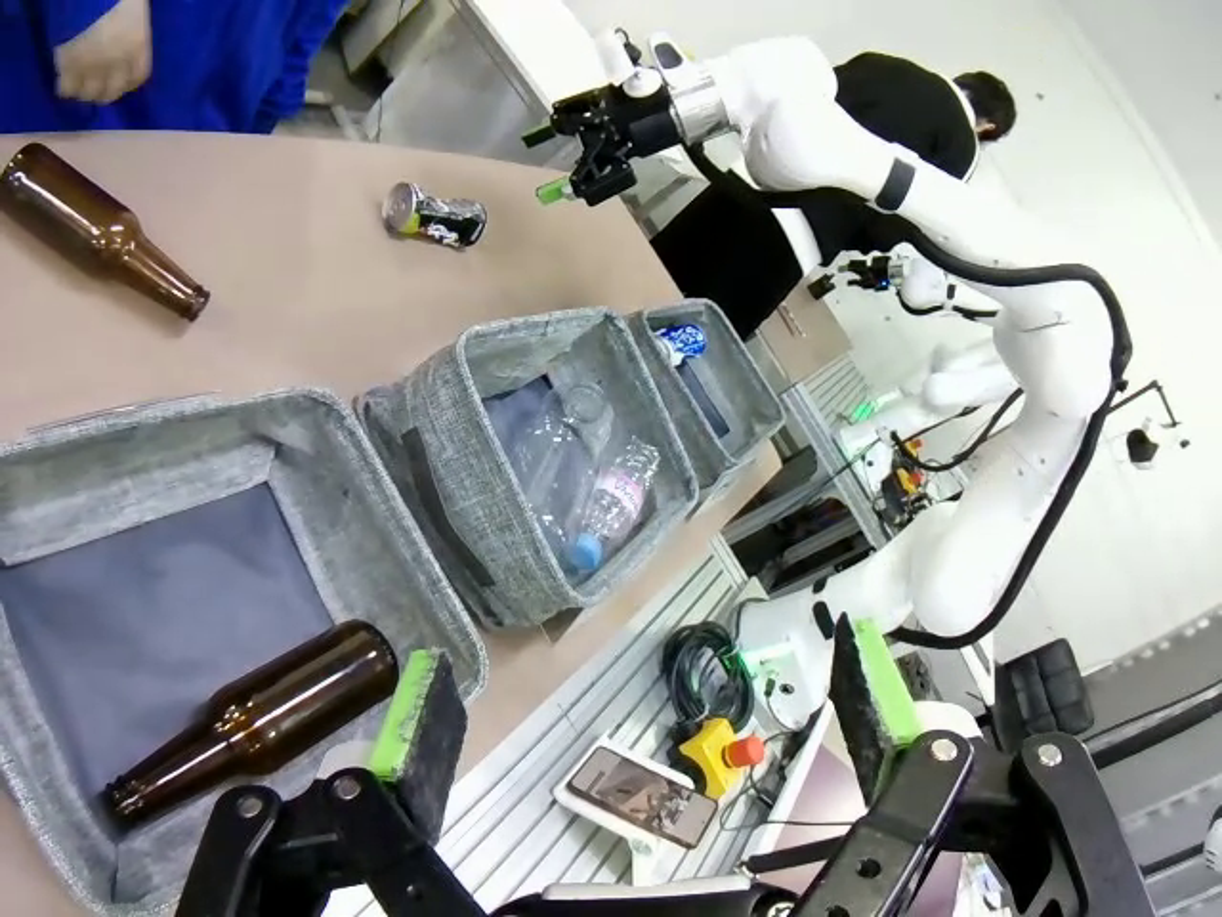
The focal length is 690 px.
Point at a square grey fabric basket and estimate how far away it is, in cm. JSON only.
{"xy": [430, 428], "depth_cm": 47.7}
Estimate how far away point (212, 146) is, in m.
0.514
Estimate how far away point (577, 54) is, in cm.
148.8
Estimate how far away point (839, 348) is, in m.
2.561
